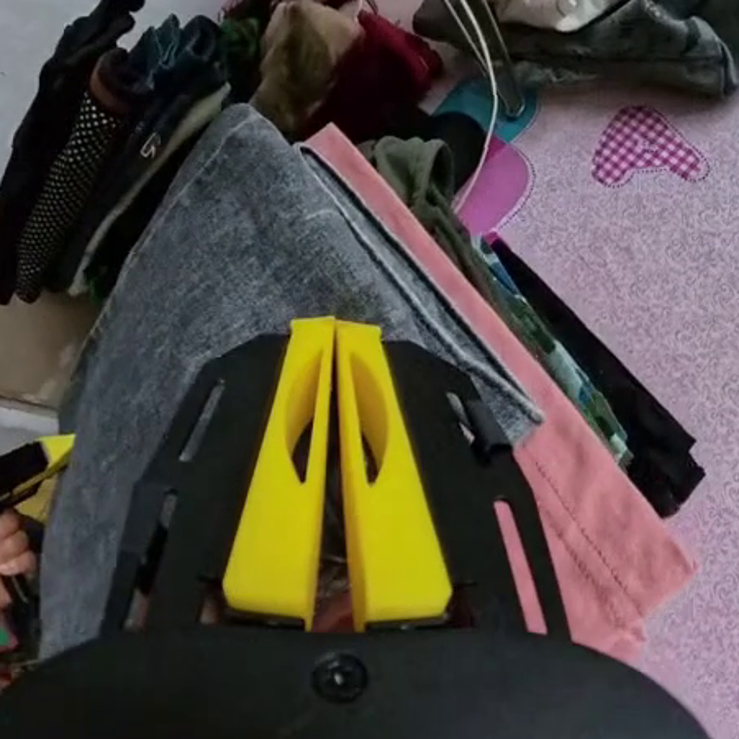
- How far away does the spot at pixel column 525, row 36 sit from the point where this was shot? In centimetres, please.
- It's about 43.3 cm away.
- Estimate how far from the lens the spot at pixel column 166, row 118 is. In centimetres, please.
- Its depth is about 50.8 cm.
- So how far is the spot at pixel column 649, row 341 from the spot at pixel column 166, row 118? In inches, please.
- Straight line: 24.1 in.
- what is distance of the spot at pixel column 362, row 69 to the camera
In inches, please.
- Roughly 20.4 in from the viewpoint.
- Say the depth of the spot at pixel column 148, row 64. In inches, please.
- 19.0 in, roughly.
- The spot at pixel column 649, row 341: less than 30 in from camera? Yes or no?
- yes
